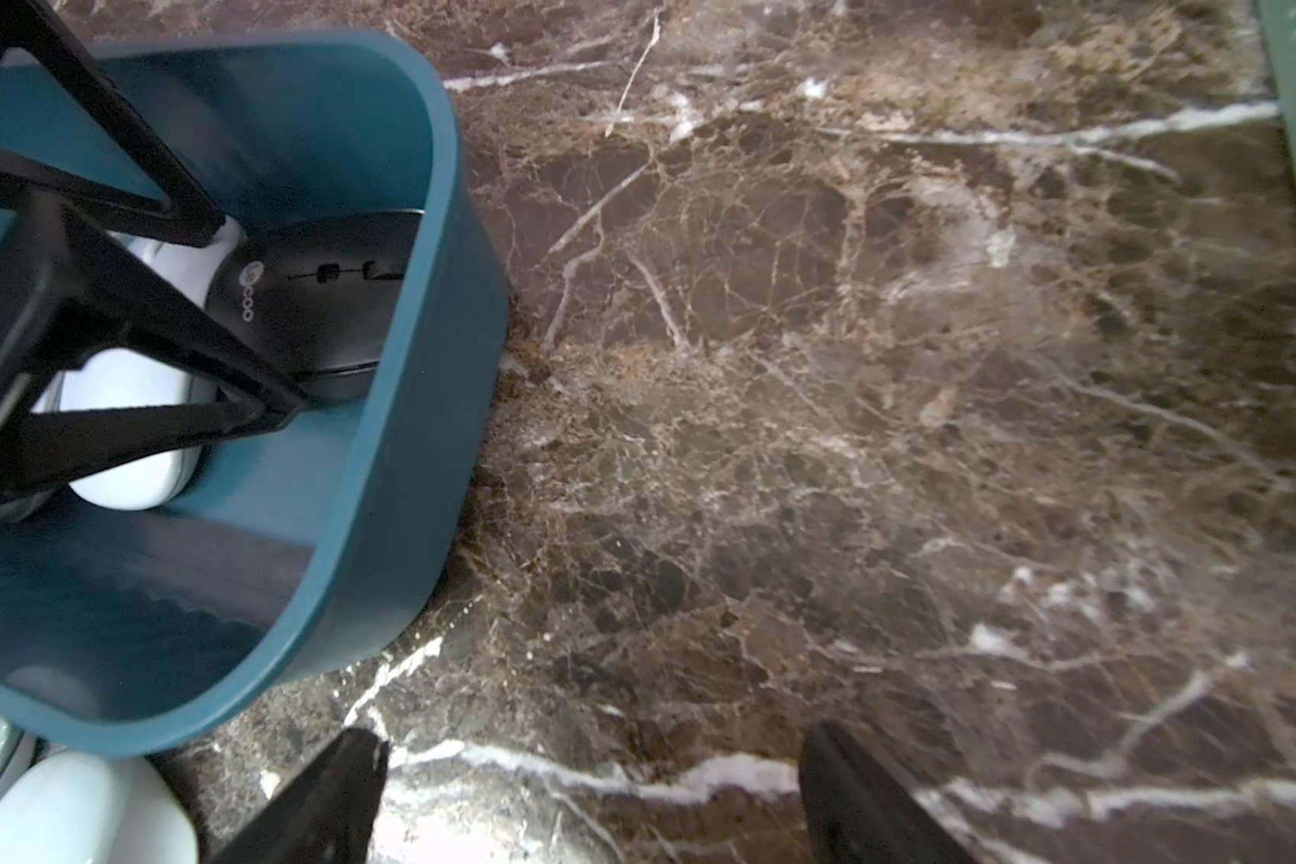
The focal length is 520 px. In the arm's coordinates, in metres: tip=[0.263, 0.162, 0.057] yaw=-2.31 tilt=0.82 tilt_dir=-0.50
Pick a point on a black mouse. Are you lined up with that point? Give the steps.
Black mouse: at (303, 293)
Going straight down, the gripper lands at: (628, 725)
Error right in the picture ≈ -0.107 m
Error up in the picture ≈ 0.126 m
Picture right, in the arm's axes = (cos(yaw), sin(yaw)) = (cos(-2.31), sin(-2.31)) = (-0.674, -0.739)
Picture up, in the arm's axes = (-sin(yaw), cos(yaw)) = (0.739, -0.674)
Move = error right × picture right + error up × picture up = -0.107 × (-0.674, -0.739) + 0.126 × (0.739, -0.674) = (0.165, -0.006) m
New position = tip + move = (0.263, 0.162) + (0.165, -0.006) = (0.428, 0.156) m
Length of the move = √(0.165² + (-0.006)²) = 0.165 m
Lined up (within 0.02 m)? 0.165 ≥ 0.02, so no
